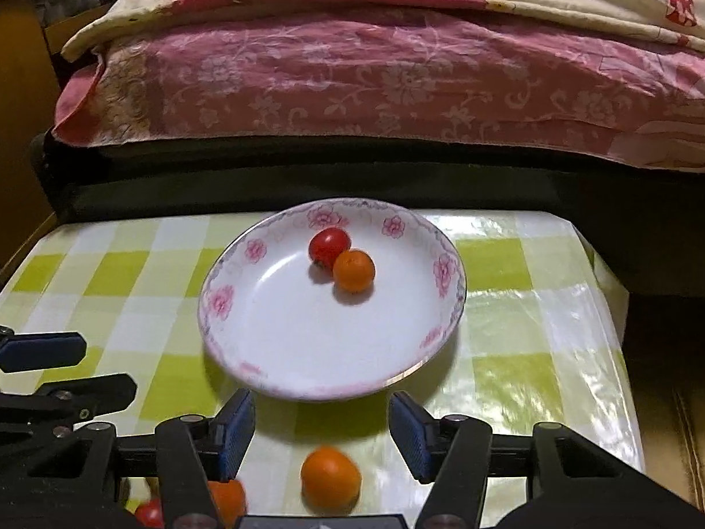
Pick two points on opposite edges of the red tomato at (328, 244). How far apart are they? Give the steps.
True size ≈ 3.3 cm
Edge pixels: (314, 262), (342, 229)
Apparent size = √((342 − 314)² + (262 − 229)²) = 43 px
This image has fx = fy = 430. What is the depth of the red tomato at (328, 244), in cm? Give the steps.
Depth = focal length × true size / apparent size = 430 × 3.3 / 43 = 33.0 cm
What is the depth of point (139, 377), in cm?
29.2
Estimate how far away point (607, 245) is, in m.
0.35
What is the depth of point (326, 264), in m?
0.32
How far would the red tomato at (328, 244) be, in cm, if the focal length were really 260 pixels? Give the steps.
Depth = focal length × true size / apparent size = 260 × 3.3 / 43 = 20.0 cm
